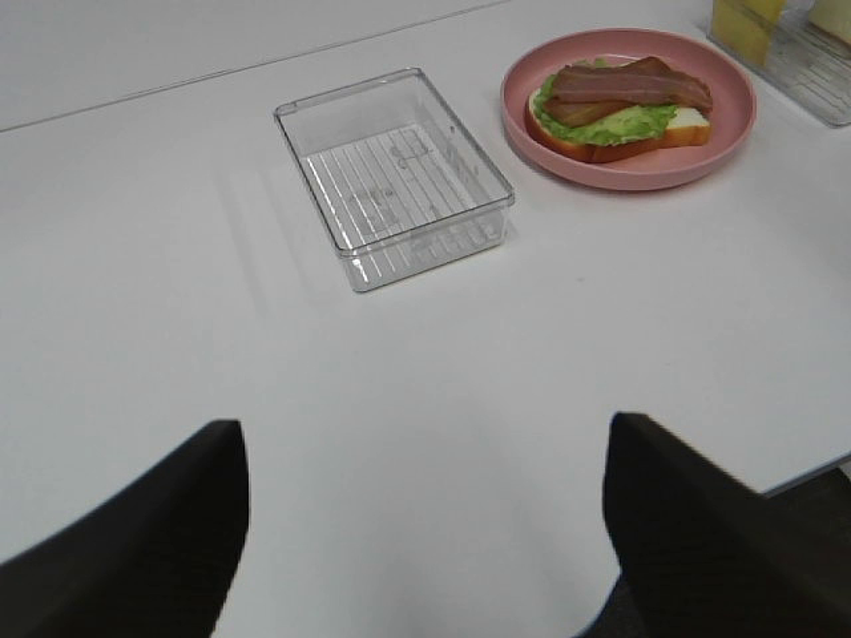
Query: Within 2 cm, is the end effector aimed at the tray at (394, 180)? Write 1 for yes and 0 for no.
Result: 0
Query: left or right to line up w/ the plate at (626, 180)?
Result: right
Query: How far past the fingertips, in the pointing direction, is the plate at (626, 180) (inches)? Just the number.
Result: 15.6
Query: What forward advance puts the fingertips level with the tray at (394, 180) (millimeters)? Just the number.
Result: 448
